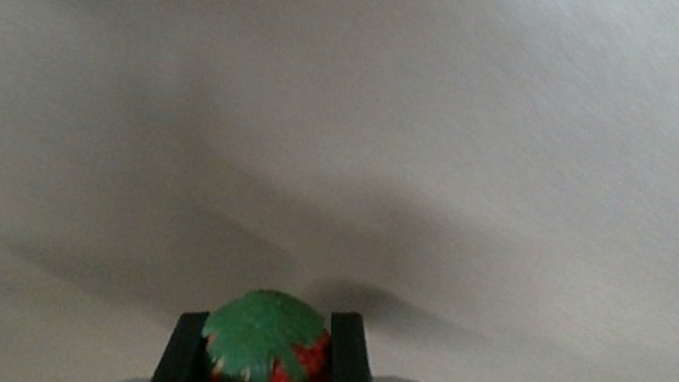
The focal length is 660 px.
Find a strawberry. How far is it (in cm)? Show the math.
Location: (267, 342)
Opposite edges: (209, 370), (330, 370)
Size in pixels = 330 − 209 = 121 px
Real size ≈ 2.5 cm
Distance = focal length × real size / size in pixels = 660 × 2.5 / 121 = 13.6 cm
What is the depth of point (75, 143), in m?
0.170
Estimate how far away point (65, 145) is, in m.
0.171
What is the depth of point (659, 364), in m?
0.174
